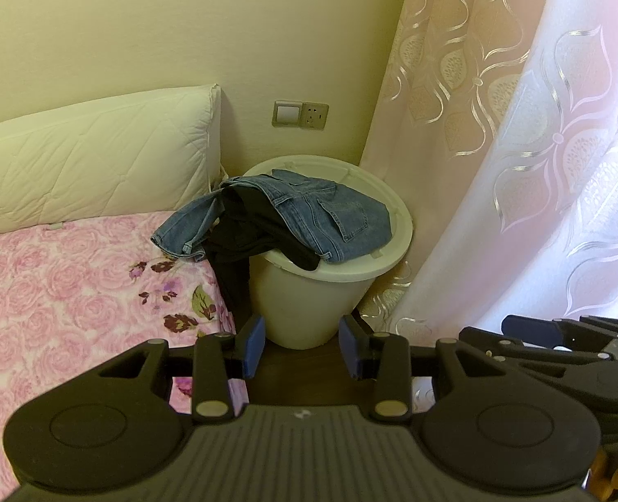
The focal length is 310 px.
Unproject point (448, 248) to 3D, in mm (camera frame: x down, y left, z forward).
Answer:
(-4, -270, 548)

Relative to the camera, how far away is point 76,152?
1.873ft

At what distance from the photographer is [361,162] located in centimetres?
105.5

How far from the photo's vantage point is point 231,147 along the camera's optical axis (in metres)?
0.97

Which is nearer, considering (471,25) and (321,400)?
(471,25)

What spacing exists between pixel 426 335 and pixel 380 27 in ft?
3.02

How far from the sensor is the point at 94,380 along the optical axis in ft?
0.19

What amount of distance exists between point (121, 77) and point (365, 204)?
819 mm

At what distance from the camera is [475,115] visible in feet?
1.76

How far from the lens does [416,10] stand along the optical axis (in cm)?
59.3

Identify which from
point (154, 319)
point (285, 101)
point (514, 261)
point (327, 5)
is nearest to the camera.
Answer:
point (514, 261)

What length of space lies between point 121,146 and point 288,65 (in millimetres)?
547

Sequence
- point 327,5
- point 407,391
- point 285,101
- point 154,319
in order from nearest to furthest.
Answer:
point 407,391, point 154,319, point 327,5, point 285,101

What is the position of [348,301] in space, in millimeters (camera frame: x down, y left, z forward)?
(135, -106, 809)

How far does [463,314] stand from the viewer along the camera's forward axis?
555 mm

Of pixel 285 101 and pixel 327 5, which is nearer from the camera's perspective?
pixel 327 5

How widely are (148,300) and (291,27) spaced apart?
831 mm

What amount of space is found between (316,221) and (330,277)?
0.12 meters

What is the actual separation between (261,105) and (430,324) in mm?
802

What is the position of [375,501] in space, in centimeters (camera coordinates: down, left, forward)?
(4.0, -1.1, 3.6)

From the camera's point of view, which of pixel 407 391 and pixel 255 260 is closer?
pixel 407 391

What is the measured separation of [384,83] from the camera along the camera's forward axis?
2.701ft

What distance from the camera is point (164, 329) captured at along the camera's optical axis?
0.51 m
